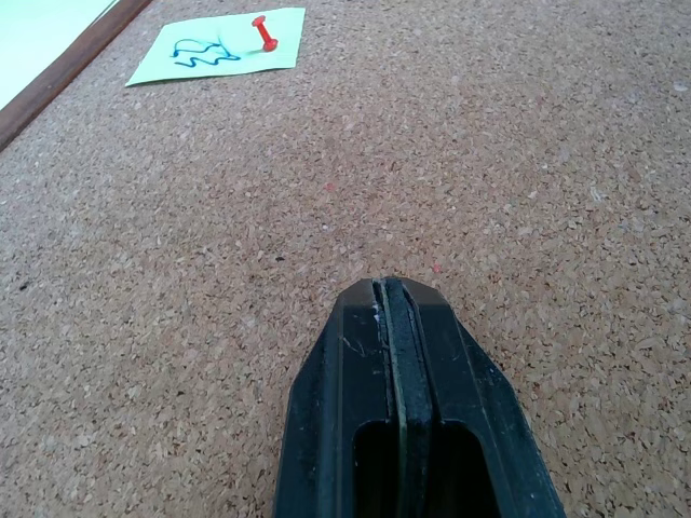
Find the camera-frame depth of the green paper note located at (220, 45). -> 7.7 inches
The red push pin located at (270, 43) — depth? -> 7.5 inches
